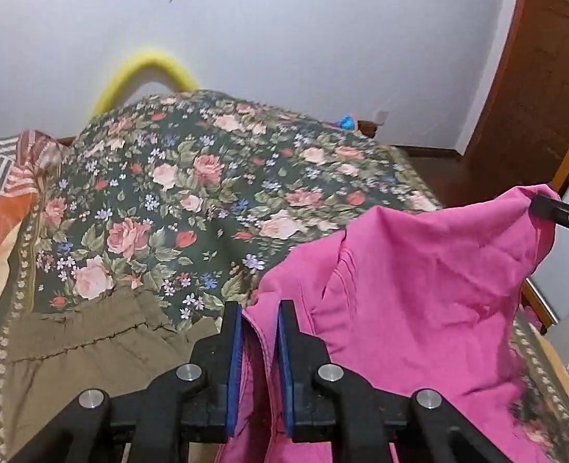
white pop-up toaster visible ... no
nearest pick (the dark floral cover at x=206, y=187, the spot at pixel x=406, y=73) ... dark floral cover at x=206, y=187
